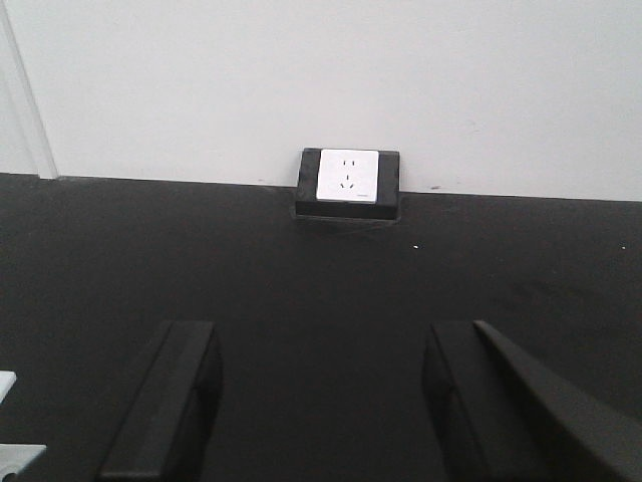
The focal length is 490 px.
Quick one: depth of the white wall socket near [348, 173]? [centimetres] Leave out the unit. 71
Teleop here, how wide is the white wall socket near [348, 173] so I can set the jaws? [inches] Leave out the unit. 3
